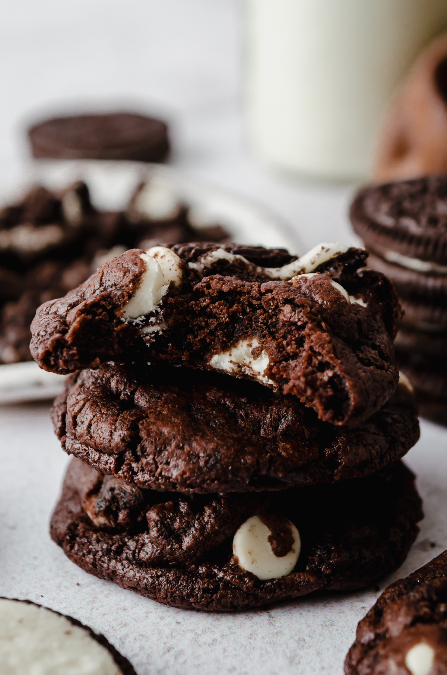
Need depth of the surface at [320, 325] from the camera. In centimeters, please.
Measured from the camera, the surface at [320, 325] is 18.6cm away.
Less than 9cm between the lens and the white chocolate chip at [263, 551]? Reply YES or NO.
NO
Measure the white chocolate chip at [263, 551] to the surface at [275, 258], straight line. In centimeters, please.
The distance of the white chocolate chip at [263, 551] from the surface at [275, 258] is about 5.3cm.
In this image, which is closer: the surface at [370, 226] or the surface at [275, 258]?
Comparing the surface at [370, 226] with the surface at [275, 258], the nearer to the camera is the surface at [275, 258].
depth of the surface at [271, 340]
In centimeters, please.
The image puts the surface at [271, 340] at a depth of 18.9cm.
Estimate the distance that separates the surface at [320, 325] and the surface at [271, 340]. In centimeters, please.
The segment joining the surface at [320, 325] and the surface at [271, 340] has a length of 0.9cm.
